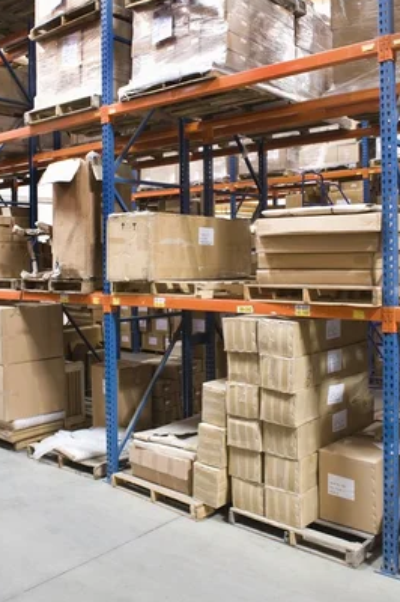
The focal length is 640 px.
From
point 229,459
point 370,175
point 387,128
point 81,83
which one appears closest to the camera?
point 387,128

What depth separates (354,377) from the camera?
5030mm

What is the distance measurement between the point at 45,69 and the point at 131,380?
3.17 meters

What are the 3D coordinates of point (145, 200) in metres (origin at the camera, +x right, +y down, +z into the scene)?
(-1.01, -1.85, 11.66)

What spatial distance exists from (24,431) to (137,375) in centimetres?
135

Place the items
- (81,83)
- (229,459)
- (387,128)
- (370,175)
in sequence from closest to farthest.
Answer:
(387,128), (229,459), (81,83), (370,175)

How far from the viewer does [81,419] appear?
7.44m

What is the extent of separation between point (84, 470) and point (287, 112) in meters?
3.74

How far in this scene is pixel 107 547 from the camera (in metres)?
4.48

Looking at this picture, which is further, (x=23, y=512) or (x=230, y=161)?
(x=230, y=161)

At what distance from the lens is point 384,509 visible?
4118 mm

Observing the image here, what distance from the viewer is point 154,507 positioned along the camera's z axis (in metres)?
5.17

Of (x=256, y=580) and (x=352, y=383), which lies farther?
(x=352, y=383)

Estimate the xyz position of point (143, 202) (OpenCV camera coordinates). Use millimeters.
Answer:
(-1034, -1809, 11608)

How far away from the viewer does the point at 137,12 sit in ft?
17.0

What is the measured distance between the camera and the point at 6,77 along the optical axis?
778 centimetres

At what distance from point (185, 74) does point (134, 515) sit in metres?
3.41

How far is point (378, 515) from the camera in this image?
4364 millimetres

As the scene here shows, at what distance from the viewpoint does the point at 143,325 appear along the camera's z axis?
11.7 meters

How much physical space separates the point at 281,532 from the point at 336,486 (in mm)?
526

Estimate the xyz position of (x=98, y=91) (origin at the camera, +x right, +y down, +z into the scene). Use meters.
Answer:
(-0.90, -1.87, 5.57)

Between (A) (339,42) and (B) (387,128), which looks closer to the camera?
(B) (387,128)

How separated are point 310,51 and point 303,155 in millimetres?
4111
